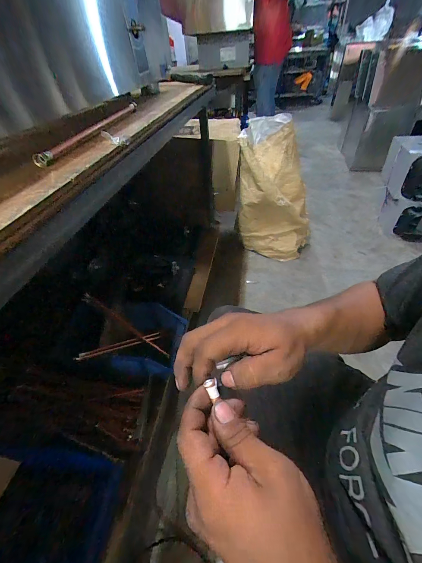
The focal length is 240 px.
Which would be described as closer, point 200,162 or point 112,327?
point 112,327

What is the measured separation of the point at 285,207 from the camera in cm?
121.9

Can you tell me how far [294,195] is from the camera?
4.151ft

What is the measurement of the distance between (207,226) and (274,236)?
369 millimetres

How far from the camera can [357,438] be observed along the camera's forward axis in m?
0.275

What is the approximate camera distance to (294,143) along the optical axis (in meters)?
1.103

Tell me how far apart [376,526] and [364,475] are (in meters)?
0.038

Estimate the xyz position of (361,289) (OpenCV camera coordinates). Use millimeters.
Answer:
(226, 11, 363)

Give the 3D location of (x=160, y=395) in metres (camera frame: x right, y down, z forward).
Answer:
(-0.139, 0.311, 0.661)

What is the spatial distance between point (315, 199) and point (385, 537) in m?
1.865

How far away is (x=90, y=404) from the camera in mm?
586

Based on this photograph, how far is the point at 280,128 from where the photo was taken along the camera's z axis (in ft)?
3.623

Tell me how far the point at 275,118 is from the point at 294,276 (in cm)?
76.3

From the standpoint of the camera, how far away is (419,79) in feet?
6.098

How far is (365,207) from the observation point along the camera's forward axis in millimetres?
1636

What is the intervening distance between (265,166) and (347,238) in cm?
70.7

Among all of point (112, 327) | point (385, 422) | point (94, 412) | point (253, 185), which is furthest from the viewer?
point (253, 185)

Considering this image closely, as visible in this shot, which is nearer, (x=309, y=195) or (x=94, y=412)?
(x=94, y=412)

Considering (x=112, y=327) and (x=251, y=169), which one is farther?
(x=251, y=169)

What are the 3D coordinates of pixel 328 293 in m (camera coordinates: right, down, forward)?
(0.577, 0.058, 1.186)

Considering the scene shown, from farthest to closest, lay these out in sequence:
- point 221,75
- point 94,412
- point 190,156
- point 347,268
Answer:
point 221,75 → point 347,268 → point 190,156 → point 94,412

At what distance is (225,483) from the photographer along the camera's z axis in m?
0.147

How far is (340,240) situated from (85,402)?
151.7 centimetres
